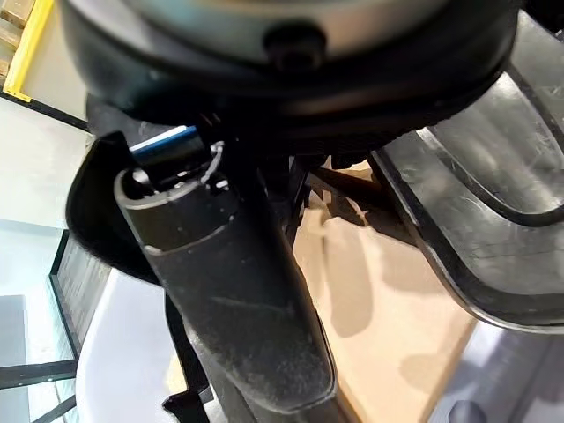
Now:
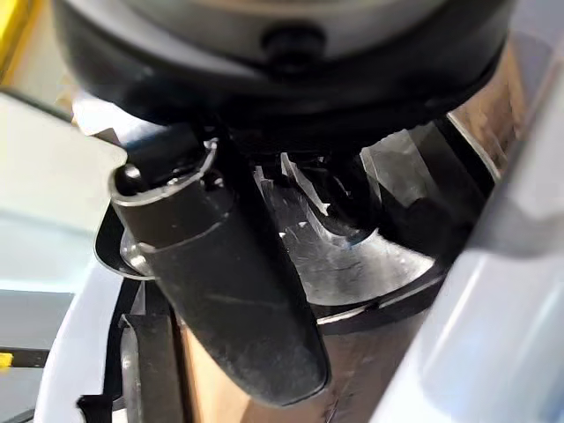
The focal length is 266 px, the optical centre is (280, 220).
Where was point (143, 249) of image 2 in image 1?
on the gripper
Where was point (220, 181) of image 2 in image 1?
moved
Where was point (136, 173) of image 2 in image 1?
moved
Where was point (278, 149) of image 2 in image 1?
on the gripper
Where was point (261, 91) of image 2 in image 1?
on the gripper
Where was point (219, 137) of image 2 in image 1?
on the gripper
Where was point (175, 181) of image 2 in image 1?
moved
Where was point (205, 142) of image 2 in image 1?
moved
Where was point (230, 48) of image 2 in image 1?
on the gripper
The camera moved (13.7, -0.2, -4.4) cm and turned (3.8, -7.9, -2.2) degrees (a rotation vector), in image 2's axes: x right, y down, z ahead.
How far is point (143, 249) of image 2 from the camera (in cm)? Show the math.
Same point in image 1: it moves with the camera, so can't triangulate
Depth ≈ 6.1 cm
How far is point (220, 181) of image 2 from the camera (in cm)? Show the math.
Same point in image 1: it moved, so can't triangulate
Depth ≈ 5.8 cm
